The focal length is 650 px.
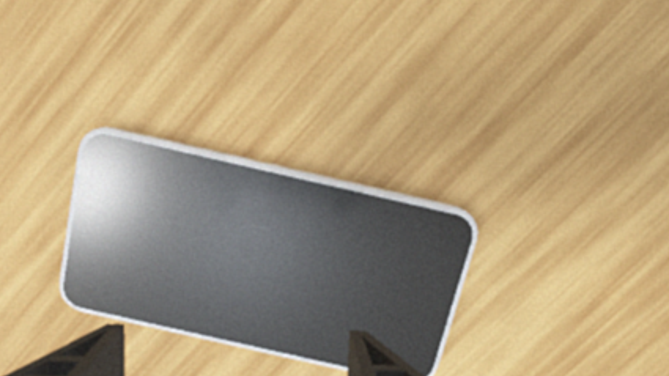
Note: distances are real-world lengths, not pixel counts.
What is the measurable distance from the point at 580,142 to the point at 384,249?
0.083 metres

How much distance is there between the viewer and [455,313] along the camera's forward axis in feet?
0.860

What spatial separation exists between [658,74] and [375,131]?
0.344 ft

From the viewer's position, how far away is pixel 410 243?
0.248 meters

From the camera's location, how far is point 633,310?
263mm

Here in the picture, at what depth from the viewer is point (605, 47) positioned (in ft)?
0.802

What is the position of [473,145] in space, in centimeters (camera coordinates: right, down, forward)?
(5.2, -1.6, 25.0)

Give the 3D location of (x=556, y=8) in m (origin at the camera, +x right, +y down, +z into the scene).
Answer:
(0.079, -0.064, 0.242)

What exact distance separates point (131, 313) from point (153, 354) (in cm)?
2.4

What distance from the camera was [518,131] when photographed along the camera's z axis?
0.249m

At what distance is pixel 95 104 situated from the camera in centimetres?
24.4

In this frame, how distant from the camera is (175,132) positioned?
246 mm

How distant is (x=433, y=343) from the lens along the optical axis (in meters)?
0.255
